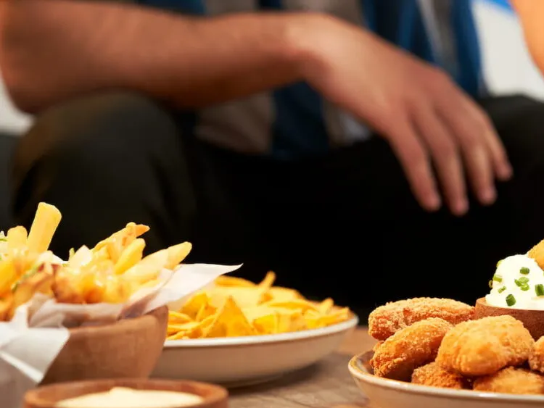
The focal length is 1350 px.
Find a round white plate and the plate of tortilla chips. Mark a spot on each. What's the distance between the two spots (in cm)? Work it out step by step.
Round white plate: at (249, 356), depth ≈ 81.4 cm
Plate of tortilla chips: at (249, 333), depth ≈ 85.1 cm
Difference in the image plane ≈ 1.1 cm
Depth difference = 85.1 - 81.4 = 3.7 cm
Straight-line distance = sqrt(difference in the image plane^2 + depth difference^2) = sqrt(1.1^2 + 3.7^2) = 3.9 cm
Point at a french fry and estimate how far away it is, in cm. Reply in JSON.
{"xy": [43, 227], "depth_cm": 70.1}
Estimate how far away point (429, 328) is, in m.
0.730
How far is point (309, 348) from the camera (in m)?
0.853
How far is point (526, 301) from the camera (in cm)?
73.2
